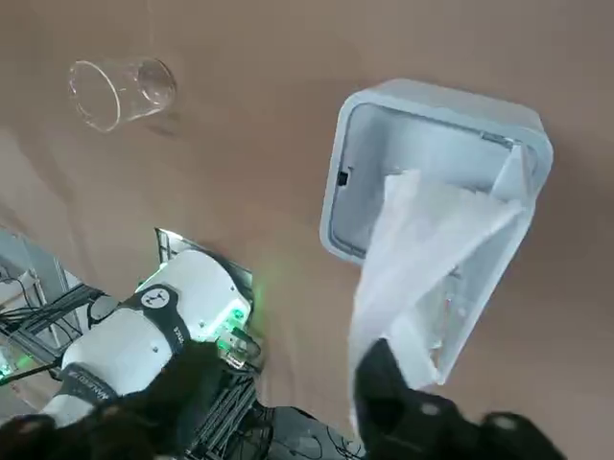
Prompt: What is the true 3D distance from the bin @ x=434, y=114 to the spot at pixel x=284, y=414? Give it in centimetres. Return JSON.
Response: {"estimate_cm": 197.8}

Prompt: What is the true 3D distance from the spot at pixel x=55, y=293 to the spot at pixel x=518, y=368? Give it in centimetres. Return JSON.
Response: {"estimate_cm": 309.6}

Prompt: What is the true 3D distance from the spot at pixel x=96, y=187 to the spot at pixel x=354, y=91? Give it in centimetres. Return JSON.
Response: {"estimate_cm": 52.0}

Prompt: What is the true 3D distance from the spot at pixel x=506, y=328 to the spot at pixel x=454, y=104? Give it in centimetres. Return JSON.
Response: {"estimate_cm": 29.0}

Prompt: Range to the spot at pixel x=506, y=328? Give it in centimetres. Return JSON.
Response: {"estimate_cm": 43.5}

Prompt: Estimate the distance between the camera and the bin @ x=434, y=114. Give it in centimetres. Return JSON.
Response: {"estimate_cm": 25.7}

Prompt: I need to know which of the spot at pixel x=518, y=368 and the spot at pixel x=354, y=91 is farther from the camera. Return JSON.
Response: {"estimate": "spot at pixel x=518, y=368"}

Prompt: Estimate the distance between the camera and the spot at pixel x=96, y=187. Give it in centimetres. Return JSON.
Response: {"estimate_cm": 66.8}

